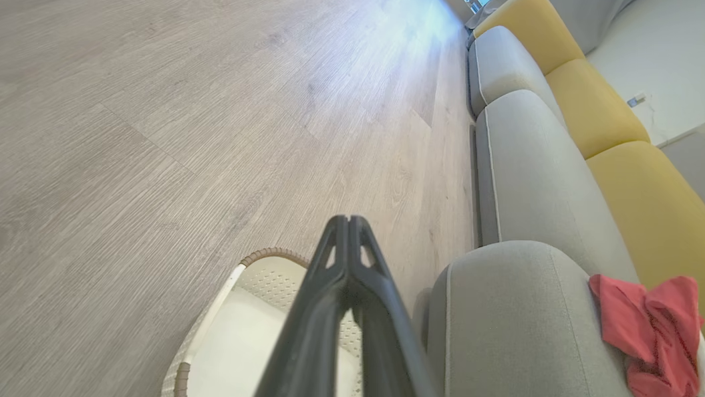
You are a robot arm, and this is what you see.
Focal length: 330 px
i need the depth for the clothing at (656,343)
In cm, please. It's about 48.5 cm away.
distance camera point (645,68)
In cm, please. That's 226.3 cm.
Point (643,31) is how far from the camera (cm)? The camera is 251.0 cm from point (643,31).
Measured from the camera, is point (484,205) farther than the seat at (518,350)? Yes.
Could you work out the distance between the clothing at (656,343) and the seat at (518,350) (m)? approx 0.205 m
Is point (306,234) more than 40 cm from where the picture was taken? Yes.
